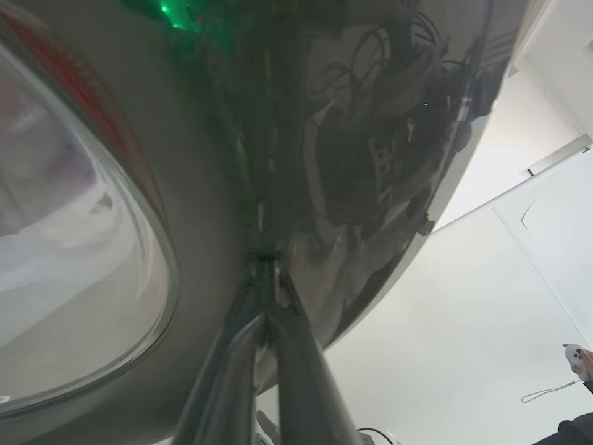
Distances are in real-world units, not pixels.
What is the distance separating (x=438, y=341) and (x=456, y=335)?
0.075 meters

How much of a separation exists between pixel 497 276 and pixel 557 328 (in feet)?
0.953

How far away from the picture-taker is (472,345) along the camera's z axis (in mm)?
1245

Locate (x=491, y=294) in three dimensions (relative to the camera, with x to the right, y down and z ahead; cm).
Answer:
(78.7, 29.2, 127.0)

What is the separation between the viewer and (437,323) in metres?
1.268

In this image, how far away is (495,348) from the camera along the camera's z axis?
1236 mm

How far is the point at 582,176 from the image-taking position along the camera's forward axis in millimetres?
1307

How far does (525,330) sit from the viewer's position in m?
1.237

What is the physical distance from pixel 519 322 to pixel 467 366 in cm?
26.8

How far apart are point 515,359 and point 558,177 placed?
775 millimetres

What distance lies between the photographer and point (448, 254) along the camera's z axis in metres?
1.303

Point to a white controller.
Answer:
(579,362)

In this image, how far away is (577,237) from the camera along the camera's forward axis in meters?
1.275

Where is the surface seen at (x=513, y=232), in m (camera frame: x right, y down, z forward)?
(0.898, 0.040, 1.300)

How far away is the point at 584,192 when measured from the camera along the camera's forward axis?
1296 millimetres
